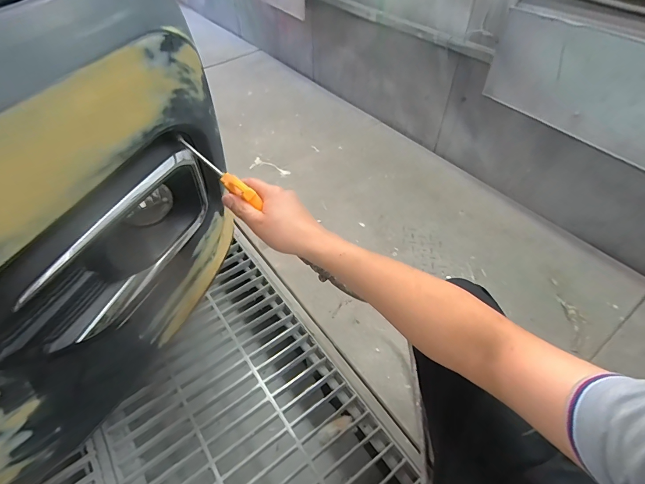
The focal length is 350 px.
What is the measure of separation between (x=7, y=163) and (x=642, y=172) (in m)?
1.335

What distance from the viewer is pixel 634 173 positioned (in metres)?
0.979

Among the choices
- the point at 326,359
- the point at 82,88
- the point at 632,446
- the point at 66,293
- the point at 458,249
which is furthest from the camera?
the point at 458,249

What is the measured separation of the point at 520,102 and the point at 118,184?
3.981 feet

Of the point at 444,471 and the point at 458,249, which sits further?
the point at 458,249

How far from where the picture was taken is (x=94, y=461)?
781mm

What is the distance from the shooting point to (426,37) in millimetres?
1353

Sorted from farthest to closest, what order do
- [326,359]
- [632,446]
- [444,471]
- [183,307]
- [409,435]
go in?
[326,359]
[409,435]
[183,307]
[444,471]
[632,446]

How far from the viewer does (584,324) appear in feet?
3.267

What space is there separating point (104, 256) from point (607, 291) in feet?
4.361

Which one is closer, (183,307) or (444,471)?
(444,471)

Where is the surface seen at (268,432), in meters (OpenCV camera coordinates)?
(-0.162, 0.578, 1.049)

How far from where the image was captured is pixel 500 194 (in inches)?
54.09

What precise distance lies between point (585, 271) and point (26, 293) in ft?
4.551

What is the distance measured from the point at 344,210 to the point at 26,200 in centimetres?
109.0

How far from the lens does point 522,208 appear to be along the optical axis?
133.5 centimetres

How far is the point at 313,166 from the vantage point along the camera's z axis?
1.551m

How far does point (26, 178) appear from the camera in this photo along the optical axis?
29.3cm

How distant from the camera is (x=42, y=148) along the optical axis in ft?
0.980

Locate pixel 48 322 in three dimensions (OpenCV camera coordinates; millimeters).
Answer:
(-305, 90, 386)

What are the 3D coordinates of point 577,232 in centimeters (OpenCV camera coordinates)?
(90.8, -3.5, 123.6)

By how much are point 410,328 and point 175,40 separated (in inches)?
17.21
